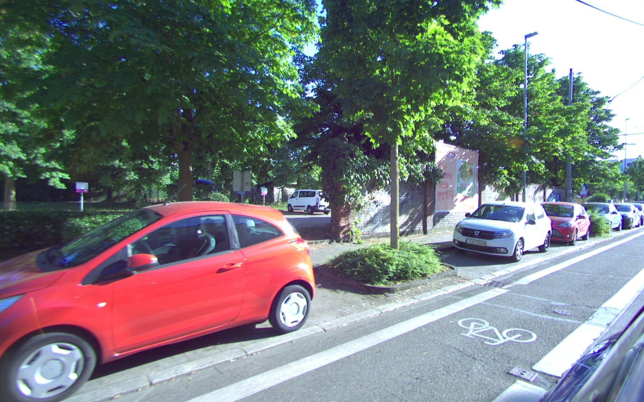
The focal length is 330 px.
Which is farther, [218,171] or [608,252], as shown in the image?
[218,171]

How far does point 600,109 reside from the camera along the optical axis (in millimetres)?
23773

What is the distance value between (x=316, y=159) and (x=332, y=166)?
1.69 feet

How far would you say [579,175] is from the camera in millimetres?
26442

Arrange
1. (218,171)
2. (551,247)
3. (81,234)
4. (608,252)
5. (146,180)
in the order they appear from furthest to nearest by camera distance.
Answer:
(218,171) > (146,180) > (551,247) > (608,252) > (81,234)

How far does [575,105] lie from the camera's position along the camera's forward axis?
19.9 meters

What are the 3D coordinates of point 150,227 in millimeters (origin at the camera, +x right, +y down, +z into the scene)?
(-1584, 238, 3077)

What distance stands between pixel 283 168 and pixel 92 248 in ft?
96.7

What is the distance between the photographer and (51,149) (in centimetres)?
643

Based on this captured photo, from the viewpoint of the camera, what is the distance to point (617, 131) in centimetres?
2487

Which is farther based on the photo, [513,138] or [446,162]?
[513,138]

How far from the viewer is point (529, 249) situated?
10.5 meters

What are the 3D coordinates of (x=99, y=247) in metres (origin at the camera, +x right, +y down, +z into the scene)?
(-2.01, 0.40, 3.00)

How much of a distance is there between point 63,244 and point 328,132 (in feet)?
33.1

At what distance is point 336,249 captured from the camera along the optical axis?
8.60m

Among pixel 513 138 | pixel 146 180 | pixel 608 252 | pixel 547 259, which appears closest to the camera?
pixel 547 259

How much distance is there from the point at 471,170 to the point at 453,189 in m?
1.76

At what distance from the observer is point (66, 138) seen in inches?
253

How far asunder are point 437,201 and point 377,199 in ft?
11.8

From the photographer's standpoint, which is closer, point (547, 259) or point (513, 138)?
point (547, 259)

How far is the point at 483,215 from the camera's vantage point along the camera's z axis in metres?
9.90

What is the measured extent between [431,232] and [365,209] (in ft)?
12.2

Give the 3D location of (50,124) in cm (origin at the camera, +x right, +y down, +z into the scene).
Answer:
(-631, -171, 768)
